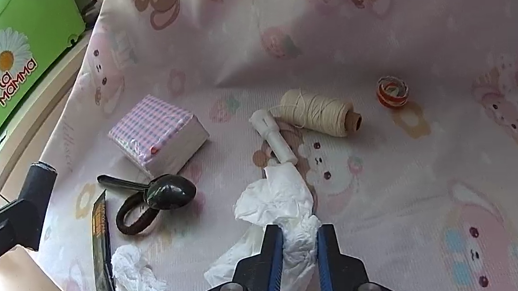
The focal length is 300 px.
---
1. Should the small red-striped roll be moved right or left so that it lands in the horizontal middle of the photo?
left
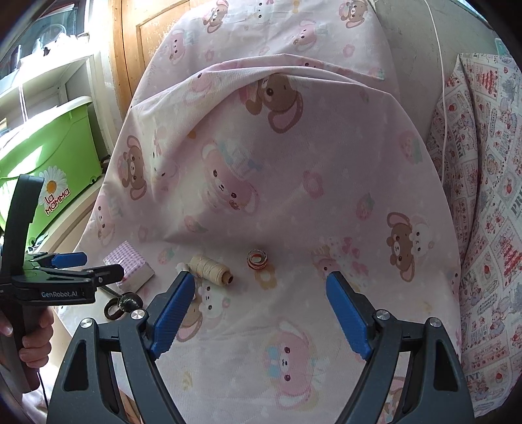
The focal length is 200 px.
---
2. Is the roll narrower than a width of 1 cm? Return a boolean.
false
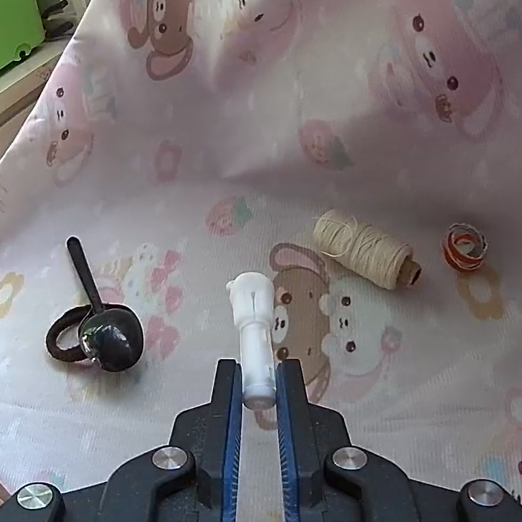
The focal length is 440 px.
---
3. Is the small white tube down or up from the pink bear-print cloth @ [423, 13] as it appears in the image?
down
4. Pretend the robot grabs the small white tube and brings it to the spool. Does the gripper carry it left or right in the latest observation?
right
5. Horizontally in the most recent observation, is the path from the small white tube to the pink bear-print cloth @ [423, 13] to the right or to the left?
right
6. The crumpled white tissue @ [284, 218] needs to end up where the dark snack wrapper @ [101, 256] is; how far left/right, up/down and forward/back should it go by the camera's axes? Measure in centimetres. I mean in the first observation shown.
12.7 to the left, 3.9 down, 2.5 forward
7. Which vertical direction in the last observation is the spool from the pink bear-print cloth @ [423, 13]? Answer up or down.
down
